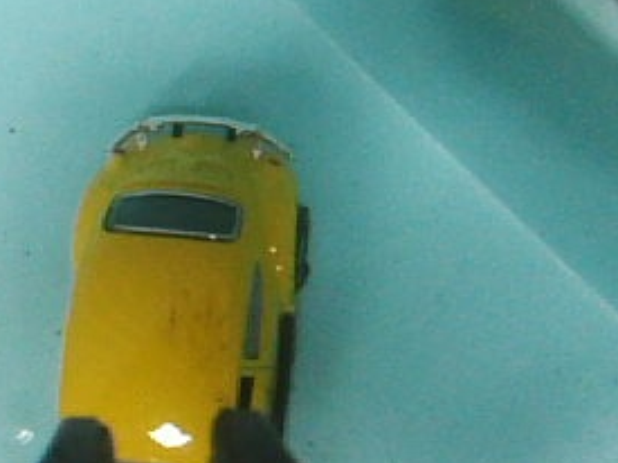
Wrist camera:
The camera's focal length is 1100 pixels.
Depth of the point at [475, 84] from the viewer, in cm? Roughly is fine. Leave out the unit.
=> 21
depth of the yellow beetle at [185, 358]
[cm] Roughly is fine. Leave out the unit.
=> 19
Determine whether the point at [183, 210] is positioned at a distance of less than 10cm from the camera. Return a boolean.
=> False
